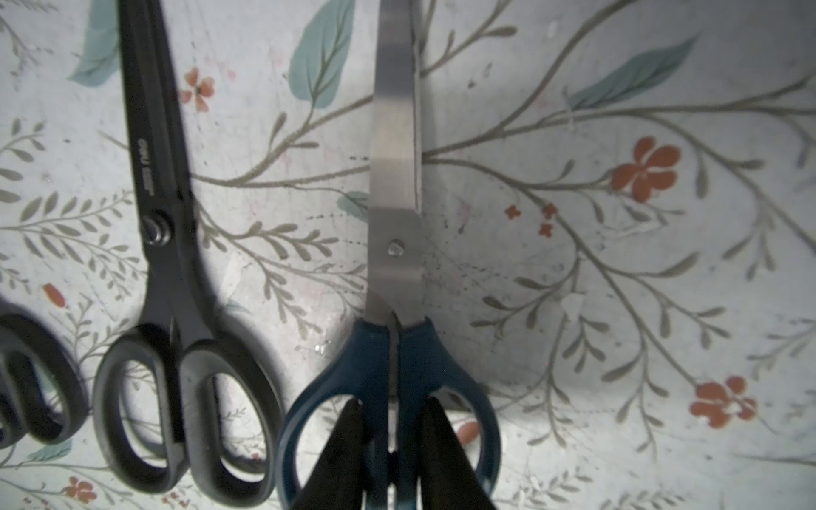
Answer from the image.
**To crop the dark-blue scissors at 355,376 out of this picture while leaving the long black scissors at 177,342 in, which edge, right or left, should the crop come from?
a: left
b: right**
b

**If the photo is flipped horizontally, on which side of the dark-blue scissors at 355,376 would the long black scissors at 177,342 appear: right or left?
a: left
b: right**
b

